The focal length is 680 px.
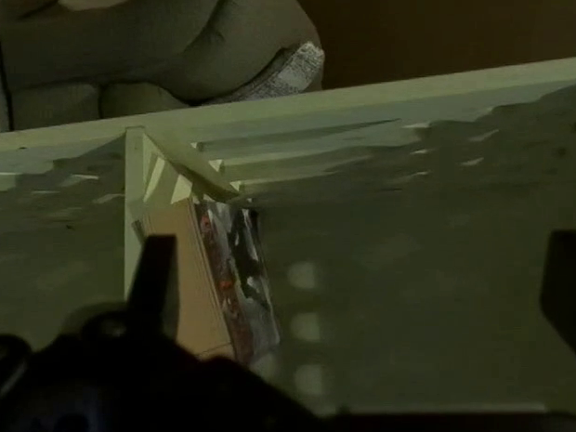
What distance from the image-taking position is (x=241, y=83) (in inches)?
67.00

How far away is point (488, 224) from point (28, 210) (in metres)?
0.382

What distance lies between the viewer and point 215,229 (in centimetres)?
41.7

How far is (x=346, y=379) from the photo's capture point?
0.574 m

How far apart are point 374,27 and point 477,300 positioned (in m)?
2.046

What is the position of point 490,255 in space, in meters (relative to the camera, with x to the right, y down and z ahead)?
(0.163, 0.032, 0.570)

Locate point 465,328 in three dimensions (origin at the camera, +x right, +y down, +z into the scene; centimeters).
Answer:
(14.1, 8.9, 56.3)

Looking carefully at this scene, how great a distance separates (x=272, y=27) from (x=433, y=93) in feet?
4.697

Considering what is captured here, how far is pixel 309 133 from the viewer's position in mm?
405

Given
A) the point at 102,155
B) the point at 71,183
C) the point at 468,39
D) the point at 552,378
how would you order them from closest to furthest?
1. the point at 102,155
2. the point at 71,183
3. the point at 552,378
4. the point at 468,39

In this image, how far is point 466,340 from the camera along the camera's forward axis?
22.12 inches

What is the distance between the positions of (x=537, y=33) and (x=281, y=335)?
2.089 meters

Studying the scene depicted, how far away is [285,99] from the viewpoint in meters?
0.385

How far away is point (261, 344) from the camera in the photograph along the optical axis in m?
0.447

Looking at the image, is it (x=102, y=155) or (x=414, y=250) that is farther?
(x=414, y=250)

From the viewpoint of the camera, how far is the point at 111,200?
0.553 m

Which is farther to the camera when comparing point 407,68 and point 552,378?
point 407,68

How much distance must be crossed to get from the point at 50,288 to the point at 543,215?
442 millimetres

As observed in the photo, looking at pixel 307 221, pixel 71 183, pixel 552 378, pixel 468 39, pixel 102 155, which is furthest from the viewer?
pixel 468 39

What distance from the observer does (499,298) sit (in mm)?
562

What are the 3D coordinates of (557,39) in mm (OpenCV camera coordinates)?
(906, -599, 2344)

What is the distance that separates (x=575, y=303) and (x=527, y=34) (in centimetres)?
241.9
